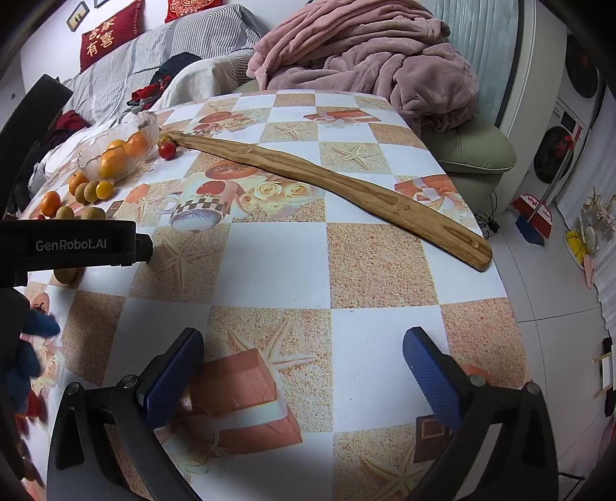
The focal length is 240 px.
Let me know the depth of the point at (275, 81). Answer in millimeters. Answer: Close to 488 millimeters.
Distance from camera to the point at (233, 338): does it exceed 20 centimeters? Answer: nope
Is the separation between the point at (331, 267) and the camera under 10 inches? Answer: yep
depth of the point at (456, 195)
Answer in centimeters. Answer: Roughly 17.8 centimeters from the viewpoint.
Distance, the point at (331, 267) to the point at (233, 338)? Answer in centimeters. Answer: 6.8 centimeters or so.
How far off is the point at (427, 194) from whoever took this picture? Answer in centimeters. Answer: Depth: 17.8 centimeters.
